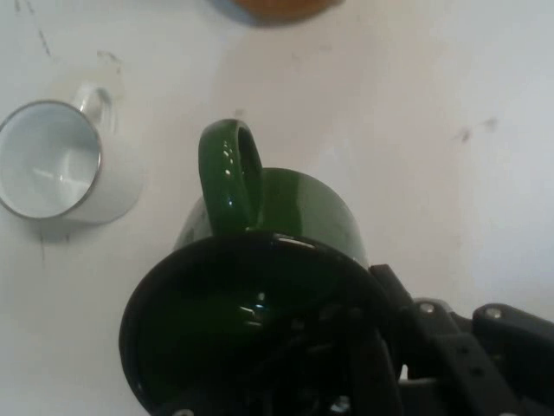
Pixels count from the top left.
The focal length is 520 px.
Question: the depth at point x=61, y=235 (mm)? Roughly is fine. Don't use digits.
Answer: four hundred forty-seven millimetres

Question: point x=28, y=286 further than 1100 millimetres from cam
(Y/N)
Answer: N

Question: More than 670 millimetres between the camera and point x=28, y=38? (Y/N)
Answer: N

Question: Find the depth of point x=351, y=42. Report lengths in mm. Roughly is fine. Don't use digits.
Answer: four hundred twenty-two millimetres

Question: If I drew a straight line from point x=28, y=38 to point x=61, y=235, how long would it be (mm)? Roughly is fine. Don't use digits.
Answer: one hundred eighty-two millimetres

